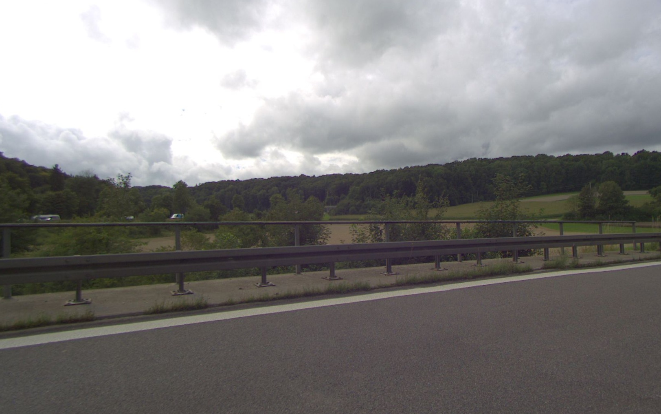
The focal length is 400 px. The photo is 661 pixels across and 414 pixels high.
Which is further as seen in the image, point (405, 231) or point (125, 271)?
point (405, 231)

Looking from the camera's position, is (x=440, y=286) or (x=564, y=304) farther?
(x=440, y=286)

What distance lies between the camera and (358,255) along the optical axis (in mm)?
7402

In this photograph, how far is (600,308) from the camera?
563 cm

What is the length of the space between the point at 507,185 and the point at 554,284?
8.61 m

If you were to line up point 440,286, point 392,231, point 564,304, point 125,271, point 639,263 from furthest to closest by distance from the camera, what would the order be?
1. point 392,231
2. point 639,263
3. point 440,286
4. point 564,304
5. point 125,271

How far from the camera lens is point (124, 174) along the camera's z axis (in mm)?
31255

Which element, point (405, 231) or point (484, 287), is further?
point (405, 231)

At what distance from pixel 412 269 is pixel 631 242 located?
11212 mm

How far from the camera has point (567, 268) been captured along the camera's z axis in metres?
8.94

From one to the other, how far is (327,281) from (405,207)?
1061cm

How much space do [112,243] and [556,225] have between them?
29.4 meters

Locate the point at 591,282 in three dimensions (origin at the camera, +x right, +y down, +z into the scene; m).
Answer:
(4.94, 1.36, 7.50)

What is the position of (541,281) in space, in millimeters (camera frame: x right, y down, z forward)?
(3940, 1331, 7427)

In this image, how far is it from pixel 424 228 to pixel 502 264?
812 cm

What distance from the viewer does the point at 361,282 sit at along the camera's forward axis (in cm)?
673

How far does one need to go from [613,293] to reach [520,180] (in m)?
9.07

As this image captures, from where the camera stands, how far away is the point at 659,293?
21.4 ft

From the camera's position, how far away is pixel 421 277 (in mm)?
7389

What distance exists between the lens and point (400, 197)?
16908mm

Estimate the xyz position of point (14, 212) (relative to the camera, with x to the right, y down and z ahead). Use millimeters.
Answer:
(-43349, 756, 56086)

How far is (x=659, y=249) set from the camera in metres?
12.2

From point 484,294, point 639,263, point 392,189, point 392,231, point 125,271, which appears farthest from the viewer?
point 392,189
